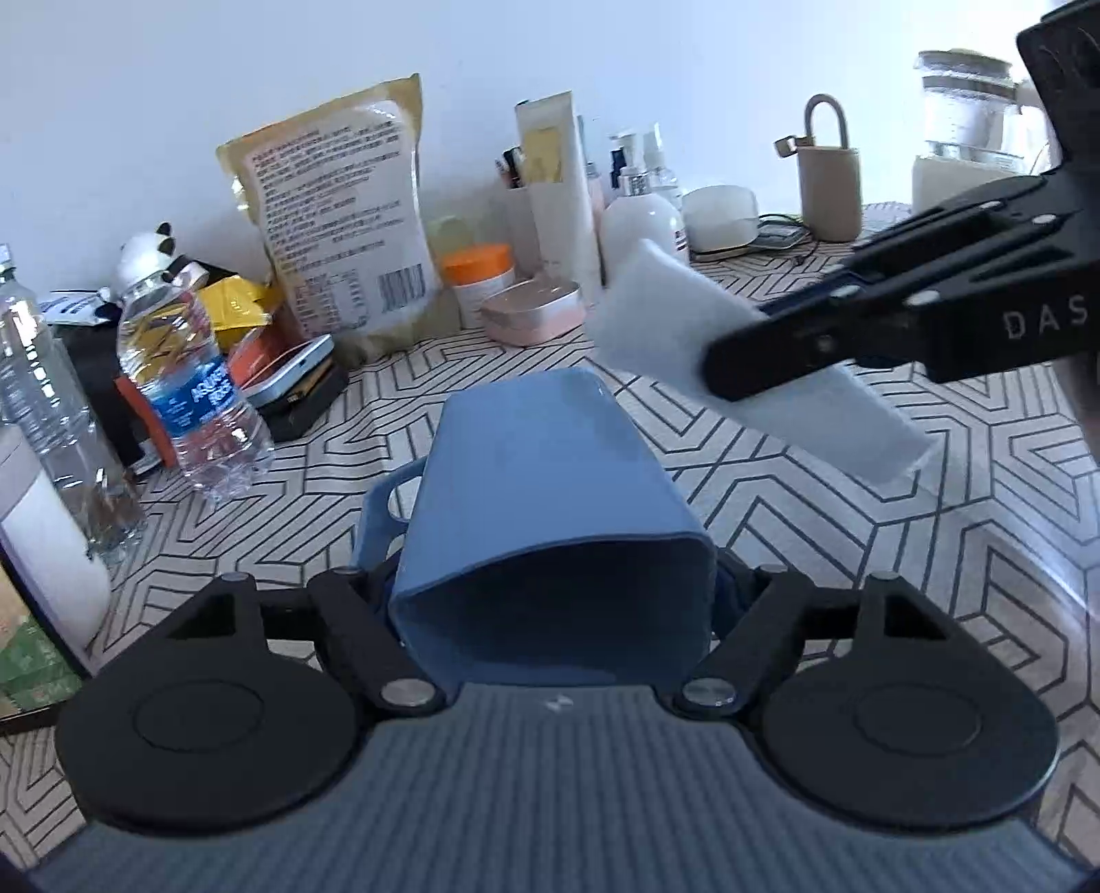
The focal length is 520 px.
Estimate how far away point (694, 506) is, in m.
0.20
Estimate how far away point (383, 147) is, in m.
0.33
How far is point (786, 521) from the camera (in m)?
0.18
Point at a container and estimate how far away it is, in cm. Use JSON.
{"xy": [479, 270], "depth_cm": 40.2}
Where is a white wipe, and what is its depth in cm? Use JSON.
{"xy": [654, 323], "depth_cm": 14.2}
